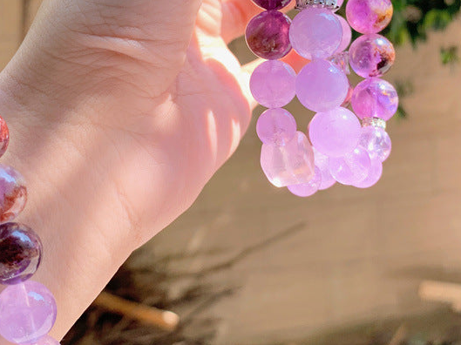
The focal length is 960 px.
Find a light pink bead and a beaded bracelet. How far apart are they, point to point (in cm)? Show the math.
Light pink bead: at (288, 161), depth ≈ 21.4 cm
Beaded bracelet: at (319, 37), depth ≈ 20.2 cm
Gap across the image ≈ 2.8 cm
Depth gap = 21.4 - 20.2 = 1.2 cm
Straight-line distance = √(gap across the image² + depth gap²) = √(2.8² + 1.2²) = 3.0 cm
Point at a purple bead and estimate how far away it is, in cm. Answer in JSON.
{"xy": [24, 312], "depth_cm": 18.6}
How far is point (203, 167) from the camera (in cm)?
23.8
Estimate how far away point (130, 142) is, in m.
0.218
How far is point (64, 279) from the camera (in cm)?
20.6
